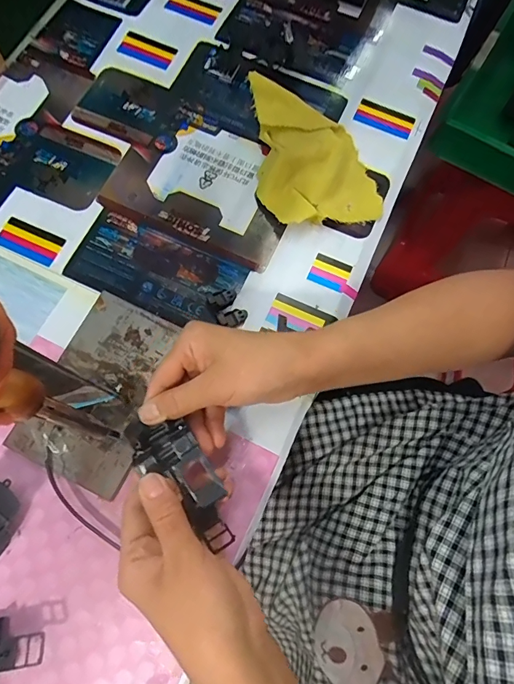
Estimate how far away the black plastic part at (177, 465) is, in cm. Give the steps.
Endpoints: (137, 419), (217, 553)
Actual size ≈ 11.0 cm
Size in pixels = √((217 - 137)² + (553 - 419)²) = 156 px
Focal length ≈ 420 px
Distance = focal length × actual size / size in pixels = 420 × 11.0 / 156 = 29.6 cm
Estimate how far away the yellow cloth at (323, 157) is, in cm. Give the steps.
Endpoints: (284, 88), (284, 225)
Actual size ≈ 13.9 cm
Size in pixels = 225 - 88 = 137 px
Distance = focal length × actual size / size in pixels = 420 × 13.9 / 137 = 42.6 cm
